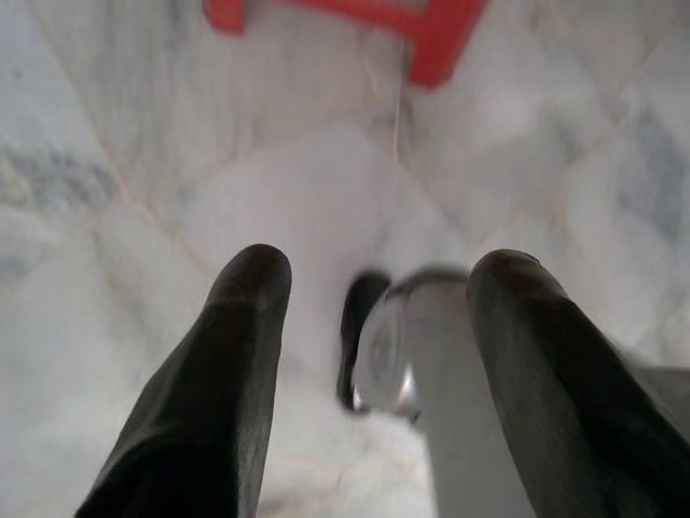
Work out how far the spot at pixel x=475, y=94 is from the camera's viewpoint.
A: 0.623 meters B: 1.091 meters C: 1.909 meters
A
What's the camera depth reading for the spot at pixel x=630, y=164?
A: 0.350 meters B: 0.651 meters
B
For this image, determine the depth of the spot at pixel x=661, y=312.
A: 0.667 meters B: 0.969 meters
A
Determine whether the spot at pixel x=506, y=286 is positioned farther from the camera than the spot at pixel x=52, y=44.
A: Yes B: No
B
